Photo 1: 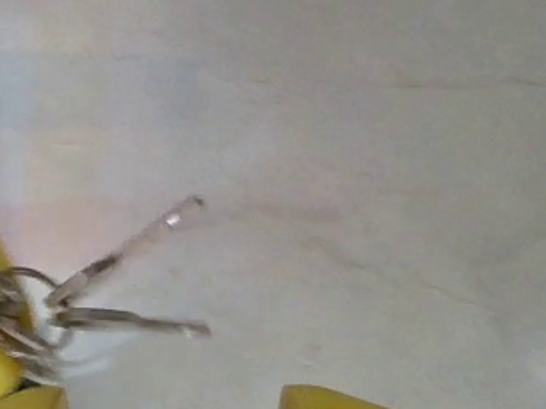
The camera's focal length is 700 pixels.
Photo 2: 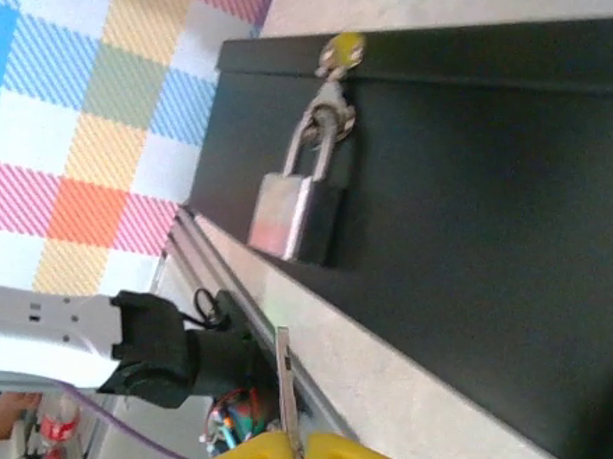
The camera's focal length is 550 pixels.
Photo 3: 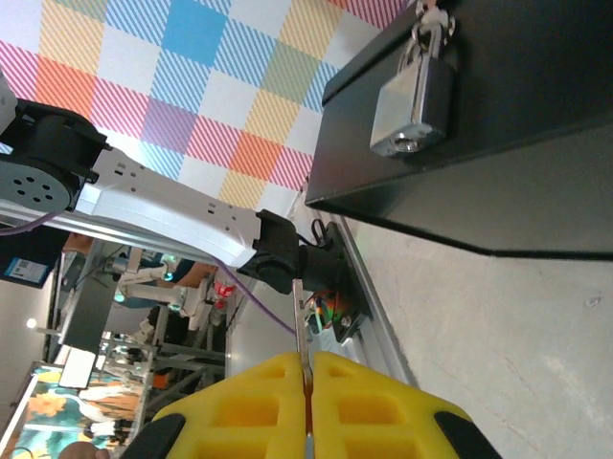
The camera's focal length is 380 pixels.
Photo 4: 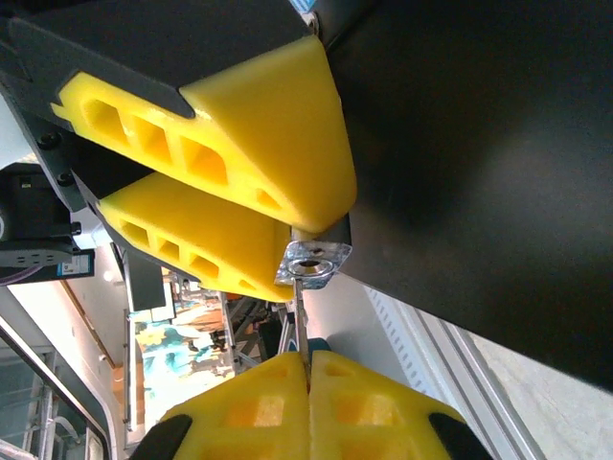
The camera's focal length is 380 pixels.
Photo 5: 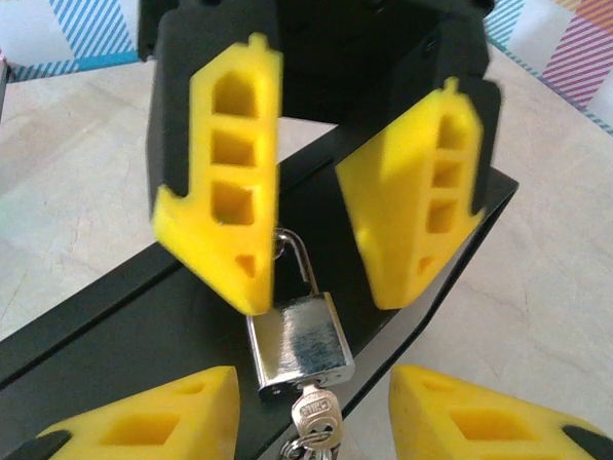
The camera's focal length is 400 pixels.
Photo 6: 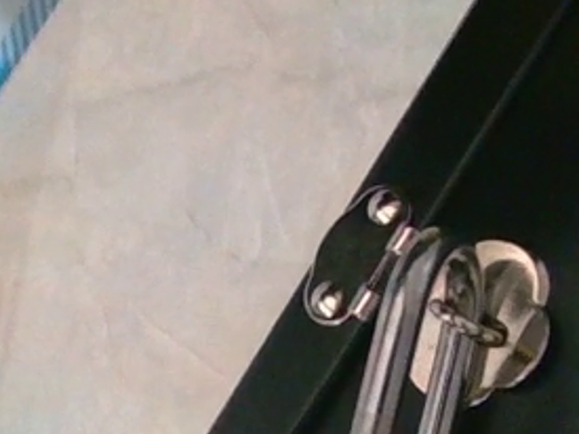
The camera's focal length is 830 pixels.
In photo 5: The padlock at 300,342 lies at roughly 11.4 cm from the camera.
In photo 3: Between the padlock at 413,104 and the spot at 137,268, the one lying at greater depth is the spot at 137,268.
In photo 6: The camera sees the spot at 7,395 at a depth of 45.5 cm.
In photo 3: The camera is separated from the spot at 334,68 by 68.6 cm.
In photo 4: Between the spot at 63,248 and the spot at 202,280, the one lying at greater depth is the spot at 63,248.
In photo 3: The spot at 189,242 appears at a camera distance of 44.0 cm.
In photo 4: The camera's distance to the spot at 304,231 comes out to 8.3 cm.
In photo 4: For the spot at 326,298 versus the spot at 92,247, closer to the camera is the spot at 92,247.
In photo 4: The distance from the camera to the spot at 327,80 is 8.1 cm.
